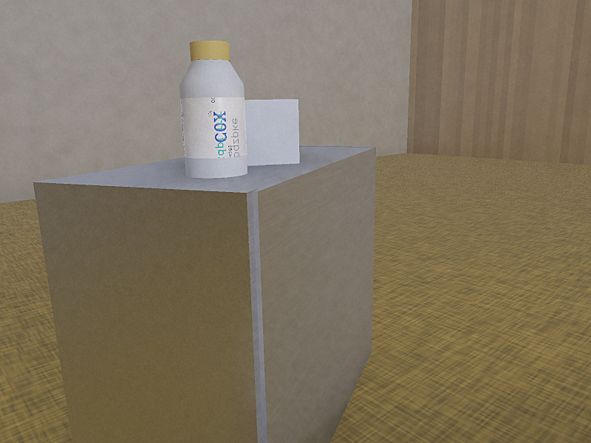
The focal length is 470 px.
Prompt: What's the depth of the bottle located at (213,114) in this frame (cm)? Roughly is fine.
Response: 35 centimeters

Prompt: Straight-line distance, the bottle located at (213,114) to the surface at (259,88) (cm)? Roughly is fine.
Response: 241 centimeters

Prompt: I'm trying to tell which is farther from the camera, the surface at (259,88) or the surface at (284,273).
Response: the surface at (259,88)

